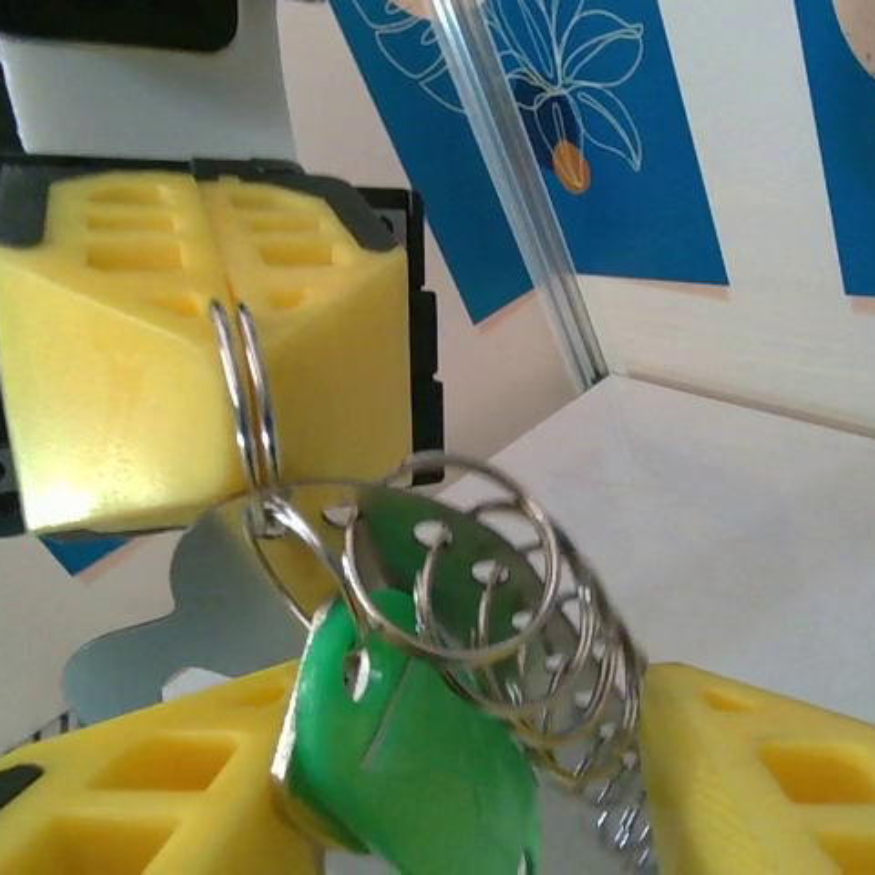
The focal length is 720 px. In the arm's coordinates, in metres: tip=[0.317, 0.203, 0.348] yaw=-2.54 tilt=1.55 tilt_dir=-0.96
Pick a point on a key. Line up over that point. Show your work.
Key: at (422, 782)
Where the gripper would land: (495, 693)
Offset right in the image ≈ -0.007 m
Offset up in the image ≈ -0.015 m
Image right, in the arm's axes = (cos(yaw), sin(yaw)) = (cos(-2.54), sin(-2.54)) = (-0.824, -0.566)
Image up, in the arm's axes = (-sin(yaw), cos(yaw)) = (0.566, -0.824)
Move = offset right × image right + offset up × image up = -0.007 × (-0.824, -0.566) + (-0.015) × (0.566, -0.824) = (-0.003, 0.016) m
Goal = tip + move = (0.317, 0.203) + (-0.003, 0.016) = (0.314, 0.219) m
Length of the move = √((-0.003)² + 0.016²) = 0.016 m
Lined up to begin with (within 0.02 m)? 0.016 < 0.02, so yes
